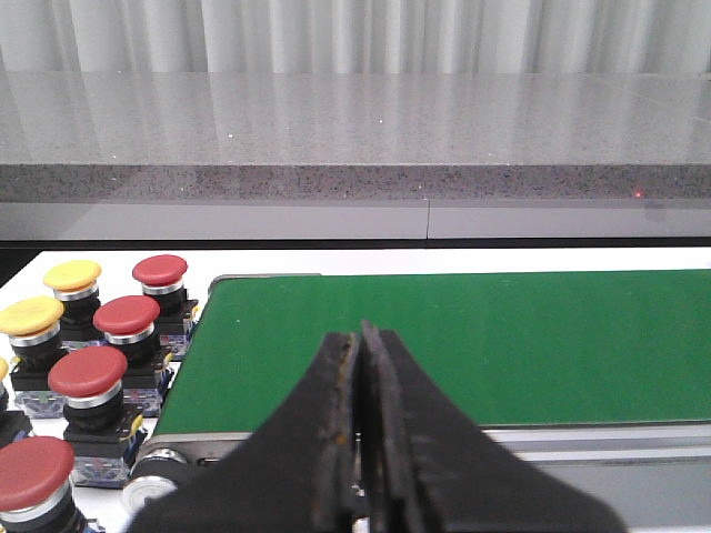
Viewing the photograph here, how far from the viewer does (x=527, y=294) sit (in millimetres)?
372

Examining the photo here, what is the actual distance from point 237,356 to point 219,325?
0.119ft

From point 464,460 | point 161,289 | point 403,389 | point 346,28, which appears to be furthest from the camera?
point 346,28

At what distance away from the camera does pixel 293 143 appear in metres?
0.622

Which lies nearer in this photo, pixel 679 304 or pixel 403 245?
pixel 679 304

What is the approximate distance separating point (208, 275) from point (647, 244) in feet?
1.552

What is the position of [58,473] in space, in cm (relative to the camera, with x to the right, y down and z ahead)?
(-12.7, 9.9, 23.4)

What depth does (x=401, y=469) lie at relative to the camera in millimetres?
73

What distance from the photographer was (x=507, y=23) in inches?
42.34

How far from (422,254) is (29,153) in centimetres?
43.0

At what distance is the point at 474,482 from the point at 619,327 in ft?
1.017

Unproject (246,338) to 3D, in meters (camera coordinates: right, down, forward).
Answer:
(-0.066, 0.058, 0.327)

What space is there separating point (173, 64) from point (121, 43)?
10.6 cm

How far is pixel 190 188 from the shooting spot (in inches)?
22.22

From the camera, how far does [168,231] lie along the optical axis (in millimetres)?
593

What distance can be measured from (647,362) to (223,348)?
0.239 meters

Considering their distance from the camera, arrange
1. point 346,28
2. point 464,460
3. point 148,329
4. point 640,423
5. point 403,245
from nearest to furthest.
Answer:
point 464,460 < point 640,423 < point 148,329 < point 403,245 < point 346,28

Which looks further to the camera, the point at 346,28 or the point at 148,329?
the point at 346,28

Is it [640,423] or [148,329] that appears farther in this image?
[148,329]

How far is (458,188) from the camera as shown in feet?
1.855

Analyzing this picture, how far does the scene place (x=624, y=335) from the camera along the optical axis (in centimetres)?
32.6

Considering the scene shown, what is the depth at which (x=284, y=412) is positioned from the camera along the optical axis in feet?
0.275

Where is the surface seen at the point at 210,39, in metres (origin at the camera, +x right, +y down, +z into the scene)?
(-0.289, -0.401, 1.086)
